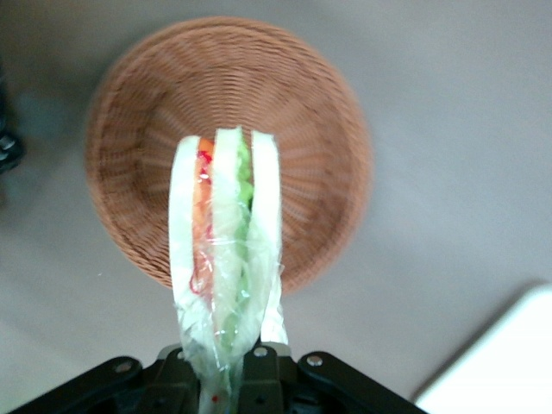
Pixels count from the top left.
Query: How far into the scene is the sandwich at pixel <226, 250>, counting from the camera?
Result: 13 cm from the camera.
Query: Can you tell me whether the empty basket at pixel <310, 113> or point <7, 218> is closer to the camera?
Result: I'd say the empty basket at pixel <310, 113>.
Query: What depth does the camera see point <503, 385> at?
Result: About 46 cm.
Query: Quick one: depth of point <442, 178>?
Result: It's about 39 cm away.
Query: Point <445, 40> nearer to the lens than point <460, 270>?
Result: Yep.
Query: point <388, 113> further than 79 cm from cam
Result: Nope.
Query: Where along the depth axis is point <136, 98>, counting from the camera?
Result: Maybe 34 cm.
